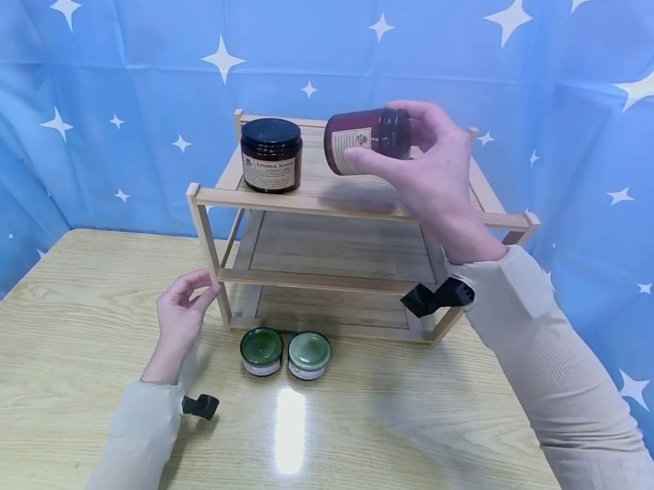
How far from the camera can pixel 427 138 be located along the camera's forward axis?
290 millimetres

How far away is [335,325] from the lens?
53.4 cm

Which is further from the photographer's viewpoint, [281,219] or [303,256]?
[281,219]

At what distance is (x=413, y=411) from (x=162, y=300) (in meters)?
0.380

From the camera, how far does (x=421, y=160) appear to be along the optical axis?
25.5cm

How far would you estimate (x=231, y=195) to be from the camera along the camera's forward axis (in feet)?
1.049

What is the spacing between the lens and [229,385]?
18.09 inches

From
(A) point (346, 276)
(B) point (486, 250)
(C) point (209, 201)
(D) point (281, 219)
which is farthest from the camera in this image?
(D) point (281, 219)

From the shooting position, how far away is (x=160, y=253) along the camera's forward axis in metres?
0.631

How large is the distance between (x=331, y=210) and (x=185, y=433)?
0.373m

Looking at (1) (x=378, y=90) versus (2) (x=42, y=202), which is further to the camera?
(2) (x=42, y=202)

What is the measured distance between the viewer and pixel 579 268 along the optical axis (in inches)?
22.68

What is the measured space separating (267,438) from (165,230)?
48.0cm

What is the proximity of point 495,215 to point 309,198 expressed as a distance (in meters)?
0.189

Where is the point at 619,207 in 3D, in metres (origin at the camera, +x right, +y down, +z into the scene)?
(0.436, -0.063, 0.505)

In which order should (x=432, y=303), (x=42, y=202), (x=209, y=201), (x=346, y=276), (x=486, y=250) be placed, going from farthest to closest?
(x=42, y=202)
(x=346, y=276)
(x=209, y=201)
(x=432, y=303)
(x=486, y=250)

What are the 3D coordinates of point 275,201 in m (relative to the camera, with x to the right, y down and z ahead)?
(-0.051, -0.048, 0.319)

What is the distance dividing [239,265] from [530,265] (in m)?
0.329

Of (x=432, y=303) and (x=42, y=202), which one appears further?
(x=42, y=202)

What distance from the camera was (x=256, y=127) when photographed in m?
0.301

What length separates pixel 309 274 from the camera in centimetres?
43.9

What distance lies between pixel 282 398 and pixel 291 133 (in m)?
0.389

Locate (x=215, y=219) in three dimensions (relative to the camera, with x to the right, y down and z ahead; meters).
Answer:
(-0.224, -0.056, 0.633)
